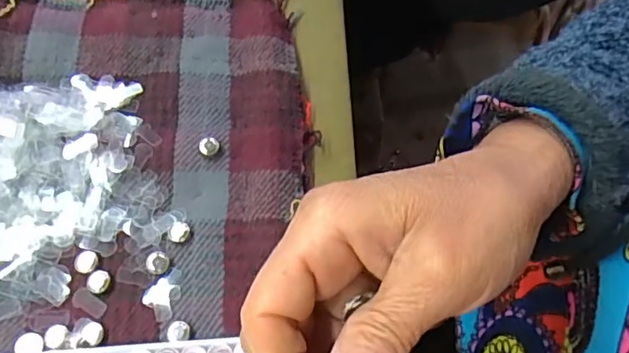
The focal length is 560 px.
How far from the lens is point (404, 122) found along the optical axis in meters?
1.233

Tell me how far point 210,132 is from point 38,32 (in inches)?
5.01

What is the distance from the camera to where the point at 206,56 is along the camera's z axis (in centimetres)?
33.9

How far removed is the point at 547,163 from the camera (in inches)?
8.37

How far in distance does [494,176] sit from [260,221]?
129 mm

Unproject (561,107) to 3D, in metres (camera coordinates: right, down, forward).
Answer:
(0.099, -0.028, 0.226)

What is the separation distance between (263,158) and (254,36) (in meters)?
0.088

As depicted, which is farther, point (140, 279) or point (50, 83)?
point (50, 83)

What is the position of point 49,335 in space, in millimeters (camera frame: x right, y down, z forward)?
(-119, 72, 254)

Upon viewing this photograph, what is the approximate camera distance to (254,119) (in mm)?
317

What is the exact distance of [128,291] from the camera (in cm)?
26.8

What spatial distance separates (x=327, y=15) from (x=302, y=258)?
0.242m

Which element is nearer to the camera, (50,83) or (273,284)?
(273,284)

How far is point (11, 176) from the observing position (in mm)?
286

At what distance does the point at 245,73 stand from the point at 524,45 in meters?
1.182

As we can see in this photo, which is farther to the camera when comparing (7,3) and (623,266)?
(7,3)

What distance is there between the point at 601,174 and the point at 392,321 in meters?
0.110

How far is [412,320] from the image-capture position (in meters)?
0.178

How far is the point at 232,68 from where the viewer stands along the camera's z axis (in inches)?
13.23

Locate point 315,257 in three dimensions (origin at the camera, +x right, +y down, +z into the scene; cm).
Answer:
(0.0, 2.6, 18.2)

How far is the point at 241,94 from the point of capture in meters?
0.325

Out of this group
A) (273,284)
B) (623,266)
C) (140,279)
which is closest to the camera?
(273,284)

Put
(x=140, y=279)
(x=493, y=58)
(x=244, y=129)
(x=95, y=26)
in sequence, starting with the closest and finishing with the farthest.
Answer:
(x=140, y=279) < (x=244, y=129) < (x=95, y=26) < (x=493, y=58)
